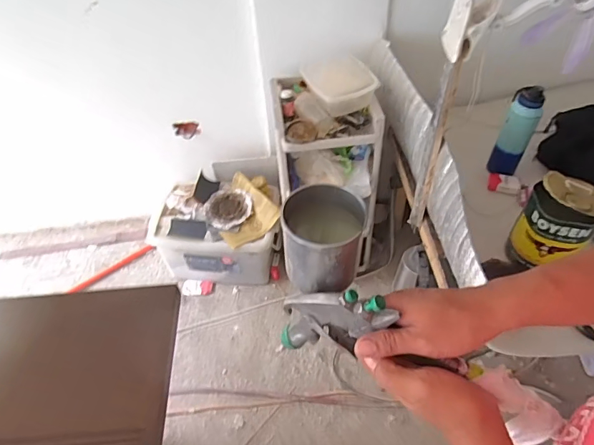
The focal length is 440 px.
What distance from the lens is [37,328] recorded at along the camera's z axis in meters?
0.931

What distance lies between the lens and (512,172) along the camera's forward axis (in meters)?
1.376

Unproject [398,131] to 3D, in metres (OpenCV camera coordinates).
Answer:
(0.327, -0.292, 1.434)

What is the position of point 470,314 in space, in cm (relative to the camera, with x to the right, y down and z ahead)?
(14.7, 7.8, 37.6)

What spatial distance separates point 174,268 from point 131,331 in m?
0.842

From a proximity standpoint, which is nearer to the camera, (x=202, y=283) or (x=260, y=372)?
(x=260, y=372)

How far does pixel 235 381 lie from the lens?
1.512 m

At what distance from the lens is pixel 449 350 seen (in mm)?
377

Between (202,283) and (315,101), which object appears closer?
(315,101)

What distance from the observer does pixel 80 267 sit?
1.836 meters

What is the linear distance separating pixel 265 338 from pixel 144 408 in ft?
2.774

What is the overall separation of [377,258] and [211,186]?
2.440 feet

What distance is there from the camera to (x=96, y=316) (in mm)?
944

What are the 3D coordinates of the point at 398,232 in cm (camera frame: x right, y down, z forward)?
(43.9, 4.2, 192.4)

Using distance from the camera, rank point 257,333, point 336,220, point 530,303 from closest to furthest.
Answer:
point 530,303, point 336,220, point 257,333

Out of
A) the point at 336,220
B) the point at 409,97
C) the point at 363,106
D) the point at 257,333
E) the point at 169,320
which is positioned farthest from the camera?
the point at 257,333

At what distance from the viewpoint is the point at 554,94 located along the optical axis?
1765 millimetres

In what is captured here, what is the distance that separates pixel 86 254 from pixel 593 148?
1884 mm

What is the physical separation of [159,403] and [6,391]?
29.9 centimetres

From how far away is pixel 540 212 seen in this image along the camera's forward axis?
101.9cm

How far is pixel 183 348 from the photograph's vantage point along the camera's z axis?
1.591 m

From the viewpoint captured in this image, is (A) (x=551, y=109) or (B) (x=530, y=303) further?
(A) (x=551, y=109)

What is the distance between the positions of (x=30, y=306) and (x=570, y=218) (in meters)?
1.198
